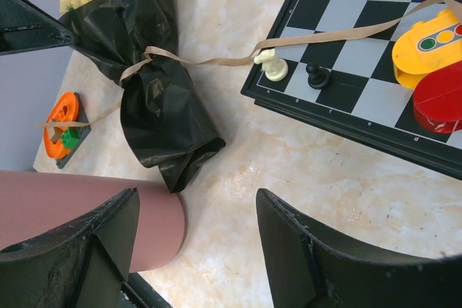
From the chessboard @ (360,108), in which camera directions and by how much does the black wrapping @ (175,140) lie? Left/right, up/down, forward/back please.
(1) right 174 mm / down 24 mm / forward 94 mm (2) right 174 mm / up 24 mm / forward 94 mm (3) left 174 mm / up 24 mm / forward 94 mm (4) left 174 mm / down 24 mm / forward 94 mm
Answer: 4
what's the camera-frame offset from the black wrapping @ (175,140) to the thin tan ribbon @ (356,33) (left/right, up/down, forward/back)?
(1) right 178 mm / up 97 mm / back 81 mm (2) left 178 mm / up 97 mm / back 81 mm (3) left 178 mm / down 97 mm / back 81 mm (4) right 178 mm / down 97 mm / back 81 mm
Answer: 1
